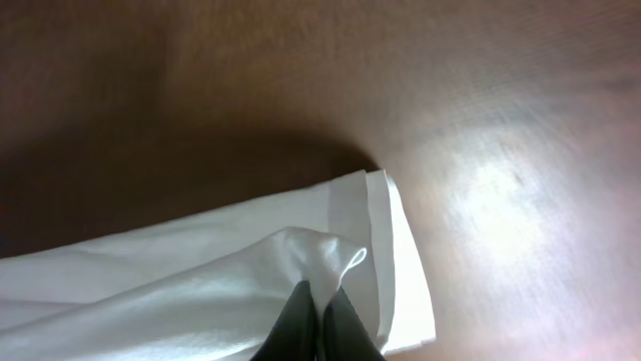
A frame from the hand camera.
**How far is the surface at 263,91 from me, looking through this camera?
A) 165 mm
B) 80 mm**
A

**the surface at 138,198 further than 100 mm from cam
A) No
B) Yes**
B

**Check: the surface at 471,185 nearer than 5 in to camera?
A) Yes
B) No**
B

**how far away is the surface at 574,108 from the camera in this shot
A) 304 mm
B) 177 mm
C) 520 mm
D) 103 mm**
B

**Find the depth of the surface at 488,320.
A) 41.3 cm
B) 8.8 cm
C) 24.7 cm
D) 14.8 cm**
C

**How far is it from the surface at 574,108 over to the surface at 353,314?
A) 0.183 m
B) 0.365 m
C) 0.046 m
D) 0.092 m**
A

